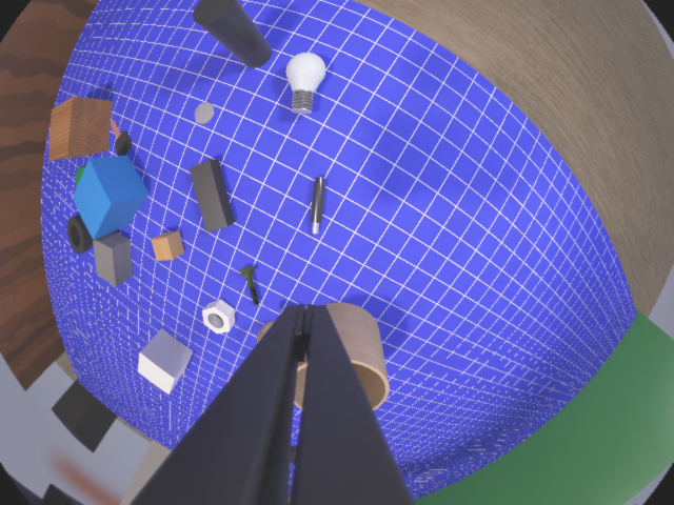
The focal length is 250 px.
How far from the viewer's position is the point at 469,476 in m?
0.47

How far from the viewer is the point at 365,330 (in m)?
0.21

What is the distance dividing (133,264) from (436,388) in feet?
1.44

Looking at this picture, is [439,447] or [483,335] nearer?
[483,335]

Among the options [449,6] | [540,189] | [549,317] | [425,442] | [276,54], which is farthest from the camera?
[449,6]

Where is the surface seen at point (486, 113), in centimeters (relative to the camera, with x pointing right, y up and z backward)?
(13.8, 12.9, -17.4)

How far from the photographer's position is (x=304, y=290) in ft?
0.79

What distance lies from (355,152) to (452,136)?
0.09 metres

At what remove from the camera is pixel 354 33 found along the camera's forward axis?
15.5 cm

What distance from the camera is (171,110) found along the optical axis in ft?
0.59

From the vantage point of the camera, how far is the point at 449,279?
231 mm

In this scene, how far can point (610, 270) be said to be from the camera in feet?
0.73

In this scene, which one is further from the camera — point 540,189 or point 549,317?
point 549,317

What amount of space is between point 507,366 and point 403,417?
0.18 m

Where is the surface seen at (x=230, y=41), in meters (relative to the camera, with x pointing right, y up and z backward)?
(-0.073, 0.144, -0.113)

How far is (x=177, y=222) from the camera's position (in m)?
0.22

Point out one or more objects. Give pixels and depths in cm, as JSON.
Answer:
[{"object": "bolt", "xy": [248, 273], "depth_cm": 22.0}, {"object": "nut", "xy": [215, 320], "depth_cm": 25.0}, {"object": "bulb", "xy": [304, 80], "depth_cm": 15.1}, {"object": "cylinder", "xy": [233, 31], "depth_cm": 10.2}, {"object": "plug", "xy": [317, 203], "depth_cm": 20.0}, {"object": "block", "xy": [212, 195], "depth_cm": 19.2}]

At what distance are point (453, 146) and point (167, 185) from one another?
0.28 metres
